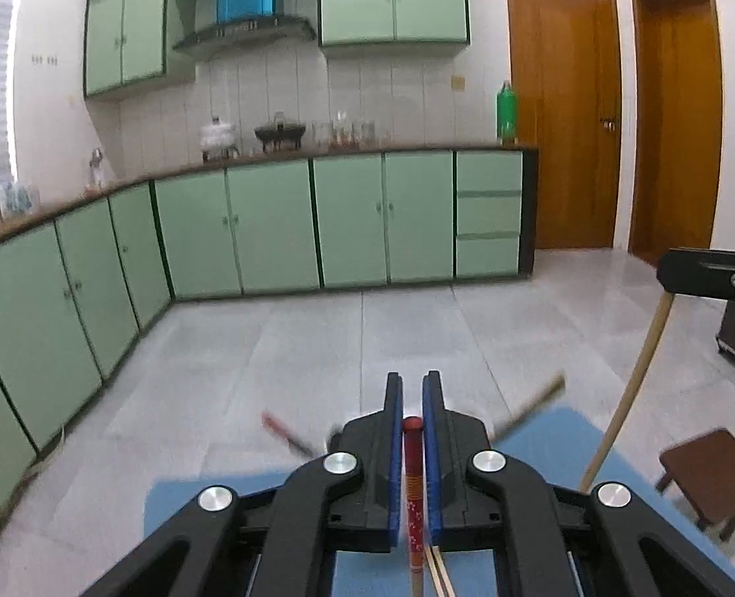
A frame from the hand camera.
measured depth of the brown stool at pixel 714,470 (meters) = 0.57
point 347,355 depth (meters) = 1.66
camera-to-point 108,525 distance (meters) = 0.84
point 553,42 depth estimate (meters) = 2.04
